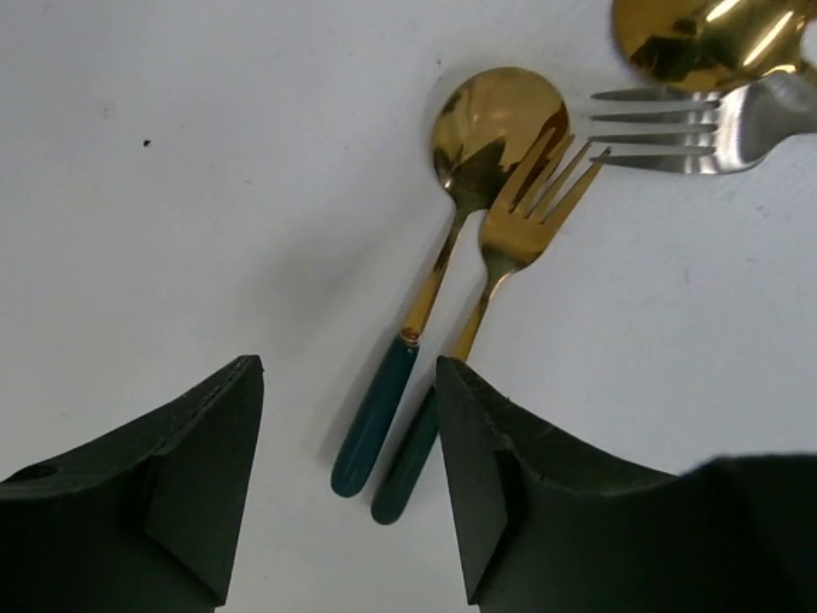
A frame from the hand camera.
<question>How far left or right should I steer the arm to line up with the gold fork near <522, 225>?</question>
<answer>2.3 inches right</answer>
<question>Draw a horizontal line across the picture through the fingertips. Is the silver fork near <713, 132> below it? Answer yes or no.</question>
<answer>No</answer>
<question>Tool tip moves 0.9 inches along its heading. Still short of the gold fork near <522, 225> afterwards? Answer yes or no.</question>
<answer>Yes</answer>
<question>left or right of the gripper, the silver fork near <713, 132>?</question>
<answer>Right</answer>
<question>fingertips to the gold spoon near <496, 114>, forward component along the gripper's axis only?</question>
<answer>2.6 inches</answer>
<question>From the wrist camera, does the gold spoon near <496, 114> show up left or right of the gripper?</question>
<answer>Right</answer>
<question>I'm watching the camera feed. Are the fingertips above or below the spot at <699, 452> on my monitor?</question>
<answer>Above</answer>
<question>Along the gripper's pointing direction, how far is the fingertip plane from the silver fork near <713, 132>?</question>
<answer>2.3 inches</answer>
